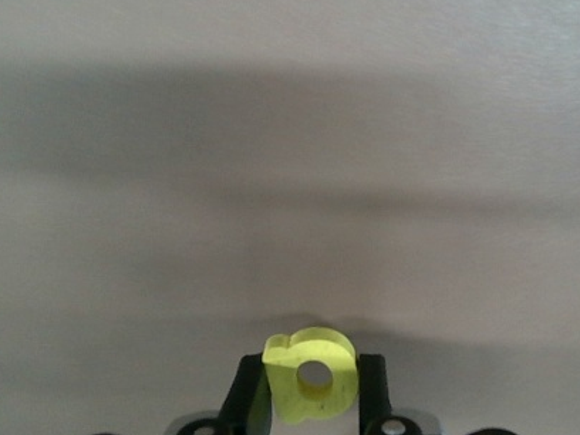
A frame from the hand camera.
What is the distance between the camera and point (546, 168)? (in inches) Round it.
Approximately 6 in
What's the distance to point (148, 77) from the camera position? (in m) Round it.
Approximately 0.15 m
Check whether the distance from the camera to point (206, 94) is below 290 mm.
Yes
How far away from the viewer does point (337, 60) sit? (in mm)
Approximately 145 mm
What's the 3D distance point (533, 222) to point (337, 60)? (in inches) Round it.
Approximately 3 in
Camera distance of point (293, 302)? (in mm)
Approximately 168 mm
